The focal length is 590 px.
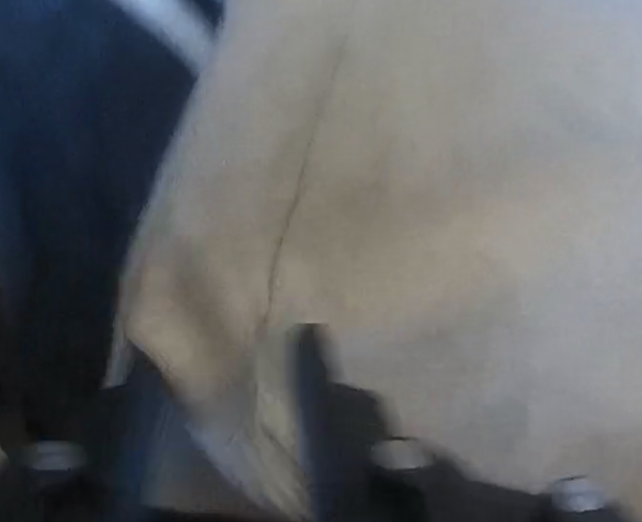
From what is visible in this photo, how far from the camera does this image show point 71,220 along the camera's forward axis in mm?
141

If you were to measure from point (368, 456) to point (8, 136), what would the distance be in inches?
4.56

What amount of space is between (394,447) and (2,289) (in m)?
0.106

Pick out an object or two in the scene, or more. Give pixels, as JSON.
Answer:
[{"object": "cream garment", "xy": [477, 121]}]

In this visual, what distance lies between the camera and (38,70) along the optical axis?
0.136 m

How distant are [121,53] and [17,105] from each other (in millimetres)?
32

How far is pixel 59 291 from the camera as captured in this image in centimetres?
14.2

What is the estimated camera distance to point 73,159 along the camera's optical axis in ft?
0.462

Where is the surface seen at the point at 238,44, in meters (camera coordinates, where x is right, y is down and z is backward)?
(-0.023, -0.062, -0.161)

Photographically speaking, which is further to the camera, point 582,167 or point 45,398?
point 582,167

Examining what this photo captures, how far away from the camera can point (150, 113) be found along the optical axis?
151 mm

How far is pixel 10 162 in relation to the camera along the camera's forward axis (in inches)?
5.24

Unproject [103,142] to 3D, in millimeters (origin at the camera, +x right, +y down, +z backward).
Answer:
(-56, -30, -145)

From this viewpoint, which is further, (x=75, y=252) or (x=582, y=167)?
(x=582, y=167)

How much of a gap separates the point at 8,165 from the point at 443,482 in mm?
123

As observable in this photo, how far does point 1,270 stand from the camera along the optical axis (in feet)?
0.440

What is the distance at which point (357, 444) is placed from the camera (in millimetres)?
84
